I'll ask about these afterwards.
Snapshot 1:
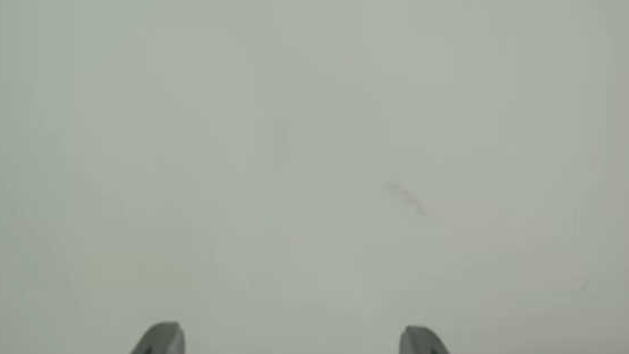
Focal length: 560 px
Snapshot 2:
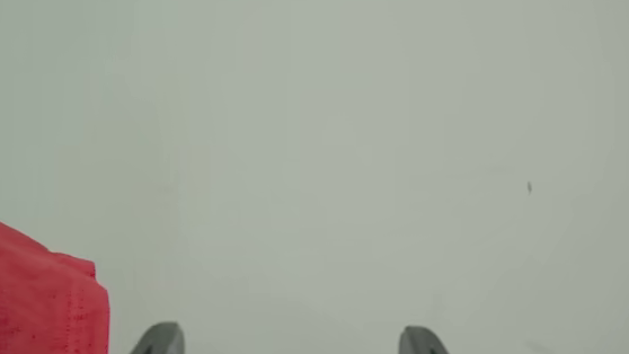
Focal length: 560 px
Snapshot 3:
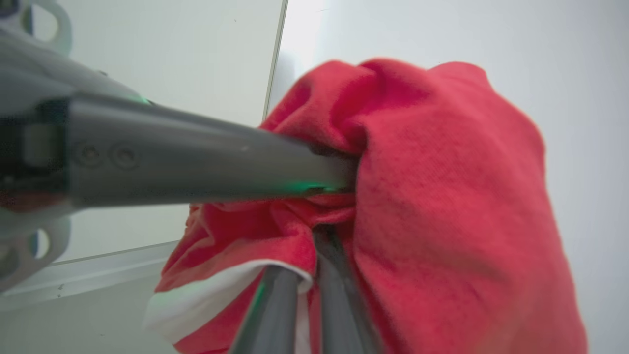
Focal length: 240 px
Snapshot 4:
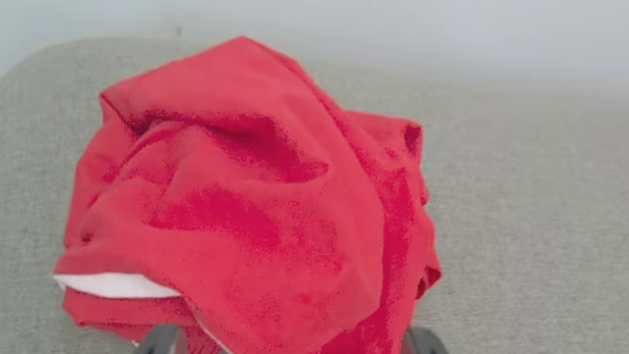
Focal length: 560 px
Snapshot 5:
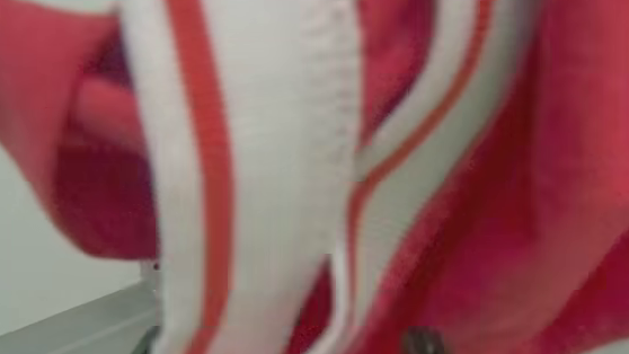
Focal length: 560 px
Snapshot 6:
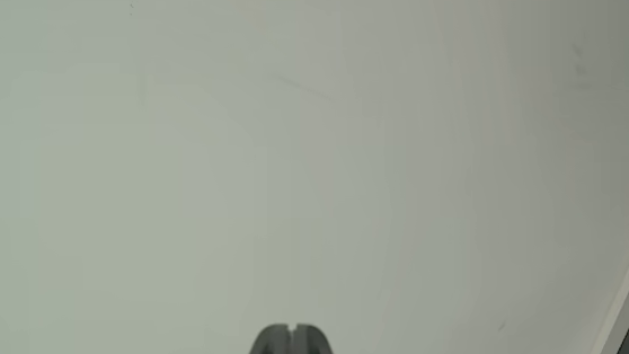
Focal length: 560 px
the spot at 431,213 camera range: 58.7 centimeters
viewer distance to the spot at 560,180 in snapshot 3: 36.3 centimeters
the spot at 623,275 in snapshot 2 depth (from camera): 51.2 centimeters
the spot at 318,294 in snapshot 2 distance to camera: 55.9 centimeters
